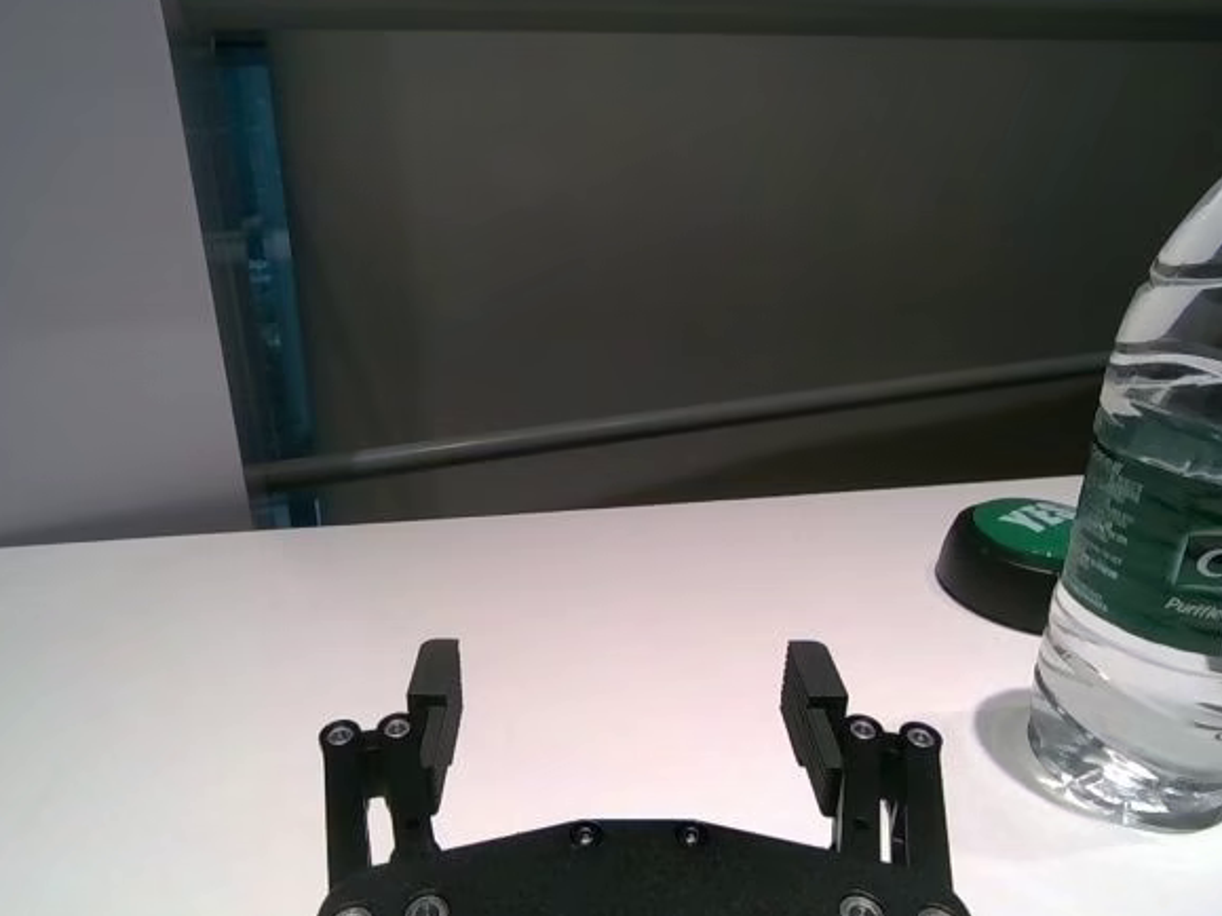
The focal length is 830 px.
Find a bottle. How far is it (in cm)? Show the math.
Location: (1147, 684)
Opposite edges: (1133, 823), (1206, 194)
Span in the image = sqrt((1206 - 1133)^2 + (823 - 194)^2) = 633 px
Real span ≈ 19.8 cm
Depth = focal length * real span / span in the image = 830 * 19.8 / 633 = 26.0 cm
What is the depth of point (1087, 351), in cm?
114.0
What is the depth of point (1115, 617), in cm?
25.2
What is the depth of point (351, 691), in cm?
33.7
